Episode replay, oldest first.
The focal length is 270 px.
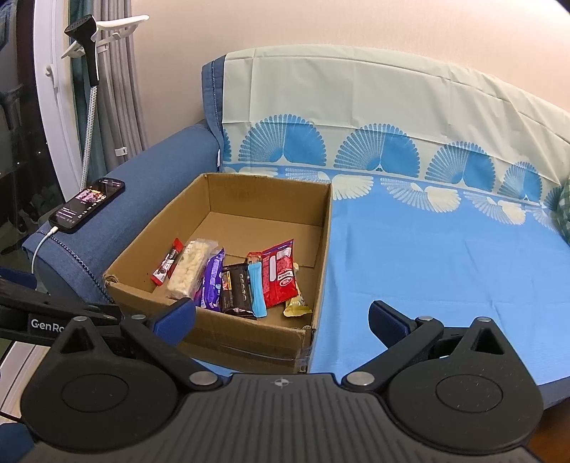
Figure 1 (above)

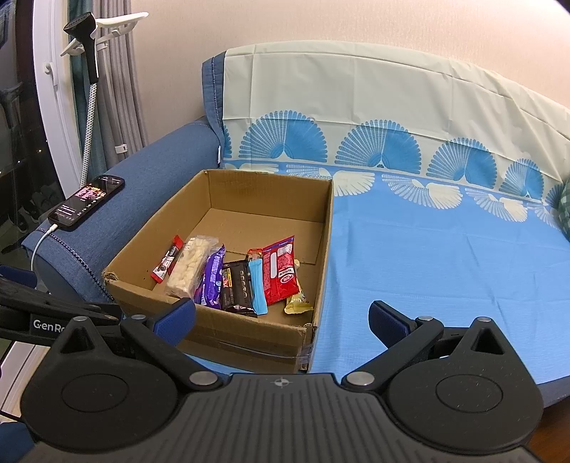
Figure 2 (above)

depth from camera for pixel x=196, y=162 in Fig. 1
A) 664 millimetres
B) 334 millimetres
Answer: A
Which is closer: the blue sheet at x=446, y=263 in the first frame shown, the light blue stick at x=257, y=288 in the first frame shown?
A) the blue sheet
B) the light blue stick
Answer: B
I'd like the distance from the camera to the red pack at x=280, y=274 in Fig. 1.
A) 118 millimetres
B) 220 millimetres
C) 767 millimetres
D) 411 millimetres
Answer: D
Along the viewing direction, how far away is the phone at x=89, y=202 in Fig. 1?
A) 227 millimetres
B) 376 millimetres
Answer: B
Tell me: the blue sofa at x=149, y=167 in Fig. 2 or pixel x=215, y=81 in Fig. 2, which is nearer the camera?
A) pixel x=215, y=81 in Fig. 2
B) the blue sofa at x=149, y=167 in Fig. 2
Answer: B
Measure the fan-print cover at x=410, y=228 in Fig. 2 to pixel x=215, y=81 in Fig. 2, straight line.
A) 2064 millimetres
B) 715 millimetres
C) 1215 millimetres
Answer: B
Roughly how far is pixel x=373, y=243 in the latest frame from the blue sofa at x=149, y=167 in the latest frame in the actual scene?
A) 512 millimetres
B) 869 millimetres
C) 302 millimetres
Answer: A
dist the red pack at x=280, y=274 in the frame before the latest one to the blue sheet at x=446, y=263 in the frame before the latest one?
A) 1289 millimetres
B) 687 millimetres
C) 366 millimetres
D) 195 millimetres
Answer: C
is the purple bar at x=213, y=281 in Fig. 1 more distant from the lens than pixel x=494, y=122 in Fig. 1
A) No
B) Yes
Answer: A
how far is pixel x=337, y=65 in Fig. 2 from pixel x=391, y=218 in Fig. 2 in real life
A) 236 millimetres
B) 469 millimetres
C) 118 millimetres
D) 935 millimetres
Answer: B
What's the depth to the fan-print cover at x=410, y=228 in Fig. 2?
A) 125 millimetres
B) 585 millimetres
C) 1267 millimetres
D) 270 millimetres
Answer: B
